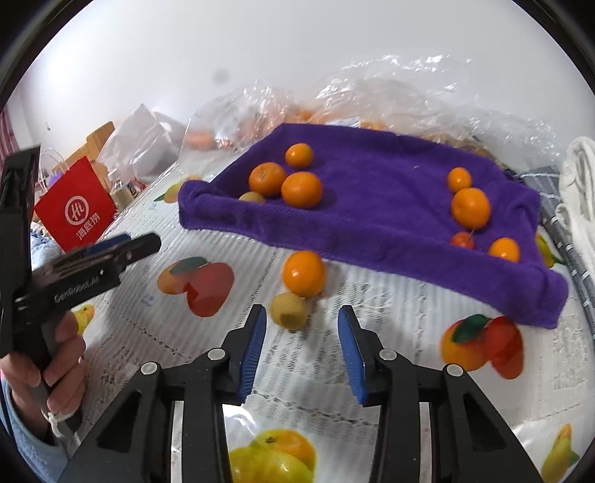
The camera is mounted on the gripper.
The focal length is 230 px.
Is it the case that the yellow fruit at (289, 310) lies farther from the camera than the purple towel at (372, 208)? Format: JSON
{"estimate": false}
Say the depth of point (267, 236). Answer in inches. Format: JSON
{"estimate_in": 7.7}
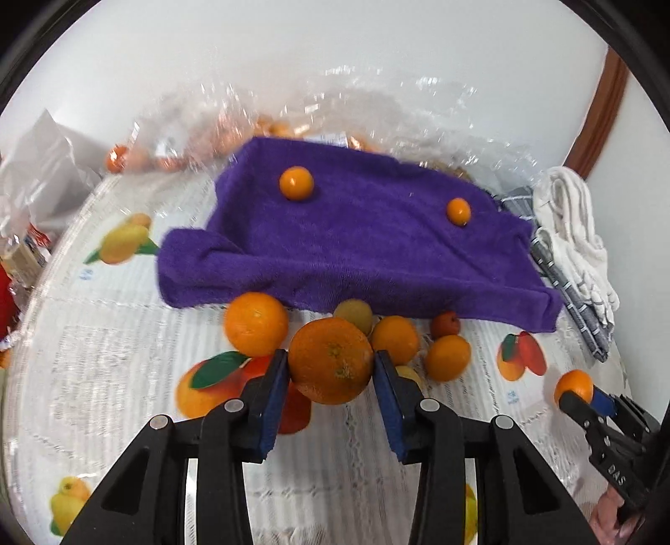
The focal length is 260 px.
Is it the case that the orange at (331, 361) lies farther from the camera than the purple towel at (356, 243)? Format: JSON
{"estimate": false}
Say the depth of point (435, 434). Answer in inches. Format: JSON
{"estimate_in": 2.5}
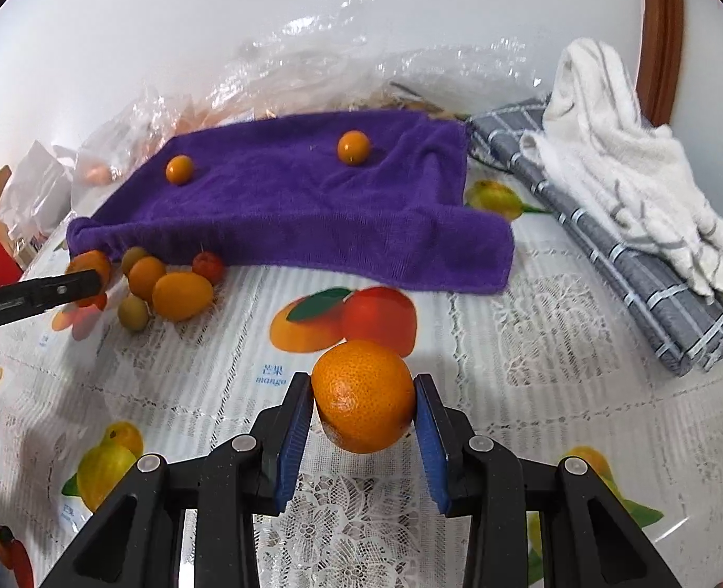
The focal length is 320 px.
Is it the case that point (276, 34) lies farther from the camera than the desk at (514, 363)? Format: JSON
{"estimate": true}
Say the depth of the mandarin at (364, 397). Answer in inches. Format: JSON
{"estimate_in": 3.9}
